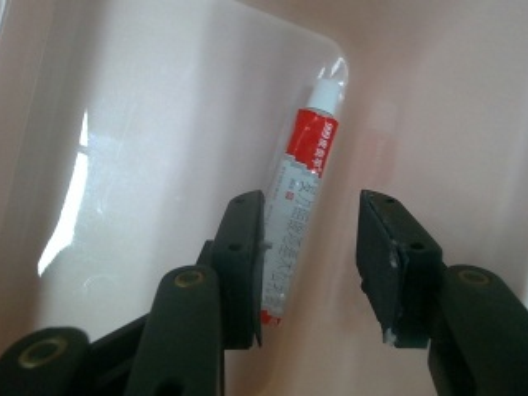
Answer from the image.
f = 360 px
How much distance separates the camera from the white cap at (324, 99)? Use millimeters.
179 mm
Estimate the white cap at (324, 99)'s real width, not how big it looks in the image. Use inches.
0.5 in
